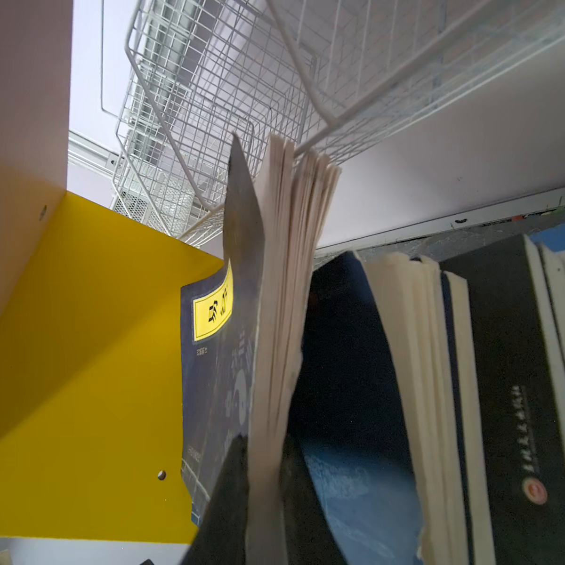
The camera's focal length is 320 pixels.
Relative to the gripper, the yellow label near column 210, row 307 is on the left.
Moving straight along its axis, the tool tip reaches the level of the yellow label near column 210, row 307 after 76 mm.
